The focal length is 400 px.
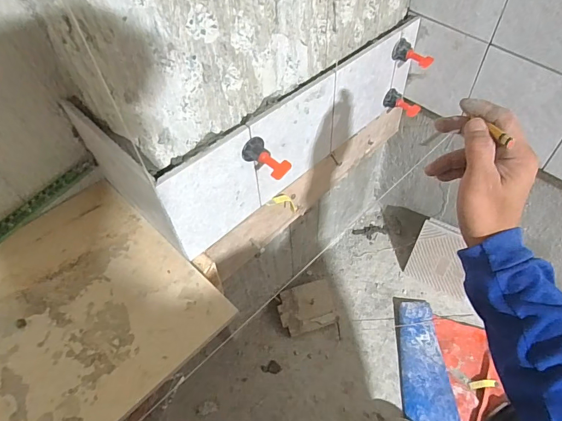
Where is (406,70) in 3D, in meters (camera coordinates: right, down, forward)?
(0.212, -0.237, 0.652)

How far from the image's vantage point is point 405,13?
603 millimetres

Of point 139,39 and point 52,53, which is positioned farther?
point 52,53

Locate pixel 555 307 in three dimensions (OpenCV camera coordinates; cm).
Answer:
(21.6, 7.6, 29.5)

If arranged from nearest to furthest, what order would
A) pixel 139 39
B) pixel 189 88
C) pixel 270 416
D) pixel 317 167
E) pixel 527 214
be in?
pixel 139 39
pixel 189 88
pixel 317 167
pixel 527 214
pixel 270 416

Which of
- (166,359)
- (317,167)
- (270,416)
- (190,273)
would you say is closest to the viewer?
(166,359)

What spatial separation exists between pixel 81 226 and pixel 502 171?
20.22 inches

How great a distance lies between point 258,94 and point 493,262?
310 mm

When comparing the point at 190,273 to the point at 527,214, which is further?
the point at 527,214

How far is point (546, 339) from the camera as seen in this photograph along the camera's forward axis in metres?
0.29

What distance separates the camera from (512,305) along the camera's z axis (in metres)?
0.31

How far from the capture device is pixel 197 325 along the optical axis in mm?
466

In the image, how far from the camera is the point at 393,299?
873 mm

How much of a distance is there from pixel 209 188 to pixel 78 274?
0.20 metres

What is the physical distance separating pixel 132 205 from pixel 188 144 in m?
0.18

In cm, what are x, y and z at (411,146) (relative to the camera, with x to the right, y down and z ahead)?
(26.9, -13.2, 79.3)

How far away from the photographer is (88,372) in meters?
0.44

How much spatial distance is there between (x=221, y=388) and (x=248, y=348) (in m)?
0.09

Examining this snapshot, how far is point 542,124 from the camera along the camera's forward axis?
54.6 cm

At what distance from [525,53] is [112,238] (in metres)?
0.60

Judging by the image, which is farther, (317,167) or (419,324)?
(419,324)

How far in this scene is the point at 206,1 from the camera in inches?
14.02

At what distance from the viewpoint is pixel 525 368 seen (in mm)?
301
